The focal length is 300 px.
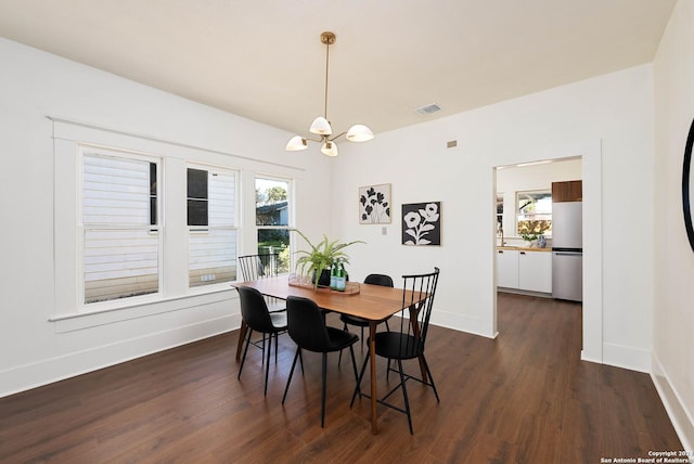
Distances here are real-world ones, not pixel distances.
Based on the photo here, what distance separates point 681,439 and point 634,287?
4.68 feet

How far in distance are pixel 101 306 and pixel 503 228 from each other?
23.1ft

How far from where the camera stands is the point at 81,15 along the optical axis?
221cm

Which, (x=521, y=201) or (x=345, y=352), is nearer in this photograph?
(x=345, y=352)

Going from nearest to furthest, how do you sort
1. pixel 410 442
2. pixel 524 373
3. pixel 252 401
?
pixel 410 442
pixel 252 401
pixel 524 373

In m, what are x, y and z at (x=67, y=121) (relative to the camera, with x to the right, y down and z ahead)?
(-2.56, -1.01, 2.78)

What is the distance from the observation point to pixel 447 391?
2.52 meters

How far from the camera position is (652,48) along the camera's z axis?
102 inches

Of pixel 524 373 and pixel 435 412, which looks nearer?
pixel 435 412

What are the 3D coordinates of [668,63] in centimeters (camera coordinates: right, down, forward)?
(245, -128, 231)

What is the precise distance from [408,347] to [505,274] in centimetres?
471

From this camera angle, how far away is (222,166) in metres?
3.99

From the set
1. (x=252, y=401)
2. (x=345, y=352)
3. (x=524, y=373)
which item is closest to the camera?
(x=252, y=401)

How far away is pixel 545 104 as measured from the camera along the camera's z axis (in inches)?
133

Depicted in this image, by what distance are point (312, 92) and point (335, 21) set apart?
47.8 inches

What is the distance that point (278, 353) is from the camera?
329 centimetres

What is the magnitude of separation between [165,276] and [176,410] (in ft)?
5.42

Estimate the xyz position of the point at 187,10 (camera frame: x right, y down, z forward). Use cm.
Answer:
(-113, -157, 214)

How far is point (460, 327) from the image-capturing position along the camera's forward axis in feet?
13.3

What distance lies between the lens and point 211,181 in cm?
397

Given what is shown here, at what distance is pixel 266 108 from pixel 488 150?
288 cm

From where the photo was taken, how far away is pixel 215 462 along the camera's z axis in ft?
5.82

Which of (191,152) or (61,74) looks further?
(191,152)
